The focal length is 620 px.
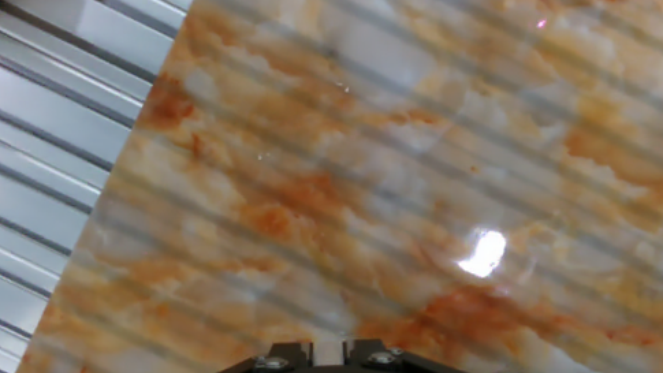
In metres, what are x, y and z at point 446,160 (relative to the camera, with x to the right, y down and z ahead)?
(0.093, -0.021, 0.500)

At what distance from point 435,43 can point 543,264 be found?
20.1 cm

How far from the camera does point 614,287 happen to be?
20.04 inches

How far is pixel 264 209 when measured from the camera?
505 millimetres

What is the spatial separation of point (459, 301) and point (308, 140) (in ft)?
0.601

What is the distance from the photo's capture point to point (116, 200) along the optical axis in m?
0.506

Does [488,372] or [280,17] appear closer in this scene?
[280,17]

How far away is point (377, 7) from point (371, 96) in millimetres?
69

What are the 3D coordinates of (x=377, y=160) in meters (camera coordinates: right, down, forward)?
(0.038, -0.021, 0.500)

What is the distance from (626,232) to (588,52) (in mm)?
149

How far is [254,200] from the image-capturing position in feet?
1.656

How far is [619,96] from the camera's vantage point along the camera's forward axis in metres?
0.493

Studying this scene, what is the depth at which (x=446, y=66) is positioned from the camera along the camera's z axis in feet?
1.615

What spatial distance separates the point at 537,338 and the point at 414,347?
0.336 ft

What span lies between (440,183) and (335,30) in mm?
149

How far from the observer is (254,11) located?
0.490m

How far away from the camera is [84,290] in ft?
1.685

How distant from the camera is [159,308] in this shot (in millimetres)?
515

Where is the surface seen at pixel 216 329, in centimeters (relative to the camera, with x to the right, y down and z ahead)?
(-9.6, 12.0, 51.6)

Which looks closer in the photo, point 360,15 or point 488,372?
point 360,15
